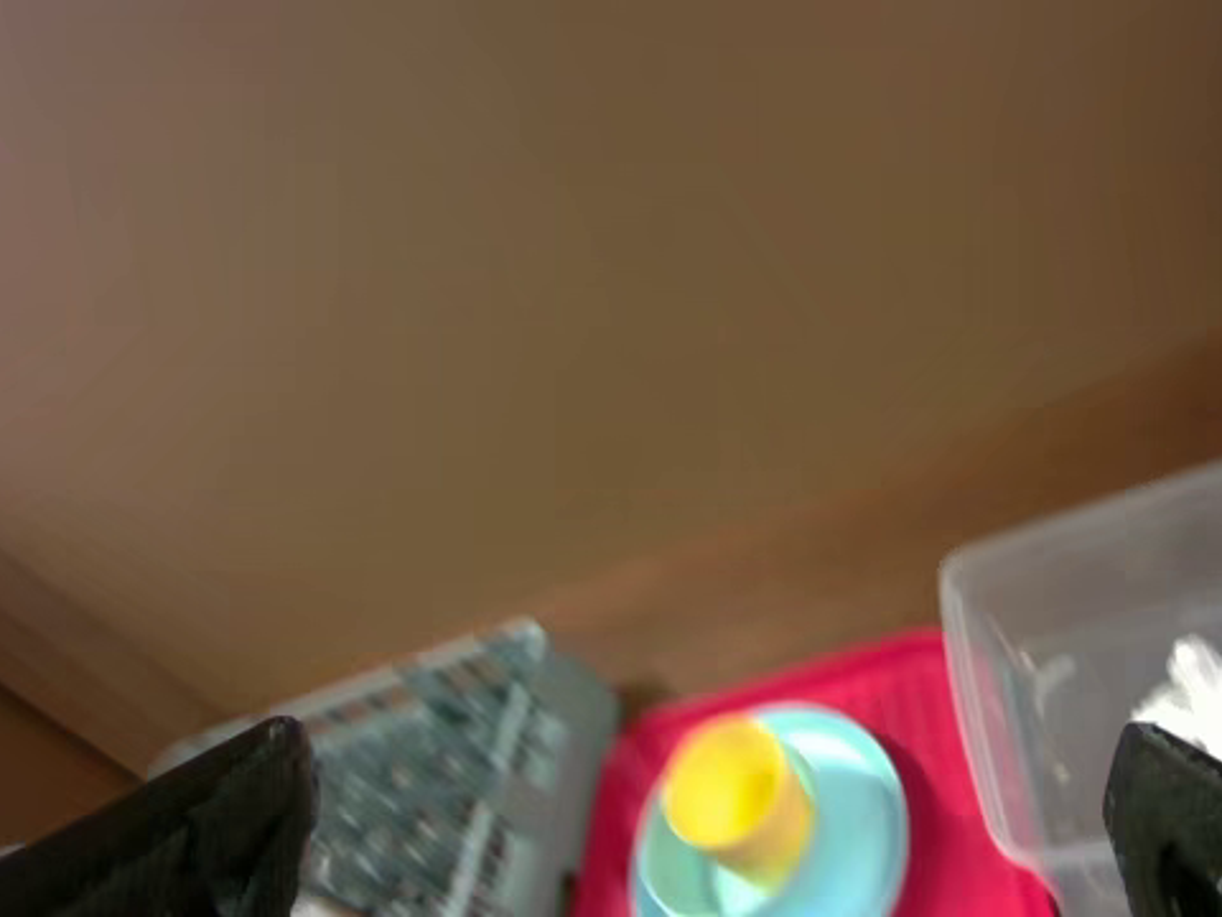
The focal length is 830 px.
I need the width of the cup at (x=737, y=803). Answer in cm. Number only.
8.7
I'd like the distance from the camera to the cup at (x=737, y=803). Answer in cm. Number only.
44.7
